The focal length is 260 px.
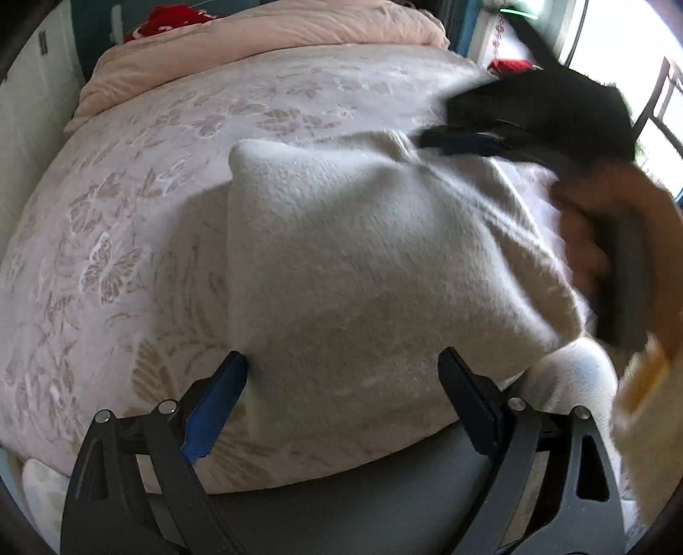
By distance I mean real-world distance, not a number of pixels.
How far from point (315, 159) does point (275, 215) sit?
62 mm

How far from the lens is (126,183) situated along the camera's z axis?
0.27m

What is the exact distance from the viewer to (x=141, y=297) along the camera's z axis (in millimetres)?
188

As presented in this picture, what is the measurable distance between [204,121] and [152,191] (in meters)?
0.18

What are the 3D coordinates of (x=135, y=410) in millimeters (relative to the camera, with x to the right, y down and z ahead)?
(-162, 105, 139)

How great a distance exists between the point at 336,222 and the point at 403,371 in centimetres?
8.8

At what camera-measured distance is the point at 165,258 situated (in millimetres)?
210

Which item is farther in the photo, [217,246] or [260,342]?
[217,246]

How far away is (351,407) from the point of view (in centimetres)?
11.6

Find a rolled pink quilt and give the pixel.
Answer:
[255, 39]

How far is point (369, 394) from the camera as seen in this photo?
11.7cm

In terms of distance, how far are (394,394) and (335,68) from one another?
707mm

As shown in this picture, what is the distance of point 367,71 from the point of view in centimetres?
51.3

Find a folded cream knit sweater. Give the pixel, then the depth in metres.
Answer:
(375, 264), 0.136 metres

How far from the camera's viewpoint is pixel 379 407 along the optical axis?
0.389 ft

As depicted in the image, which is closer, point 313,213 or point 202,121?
point 313,213

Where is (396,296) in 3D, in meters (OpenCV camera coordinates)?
(0.028, 0.010, 0.130)

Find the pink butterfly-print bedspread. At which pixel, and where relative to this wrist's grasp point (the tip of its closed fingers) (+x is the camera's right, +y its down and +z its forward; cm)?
(128, 222), offset (-25.4, -10.1, 10.3)

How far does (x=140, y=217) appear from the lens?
0.24 metres

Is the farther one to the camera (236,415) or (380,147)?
(380,147)
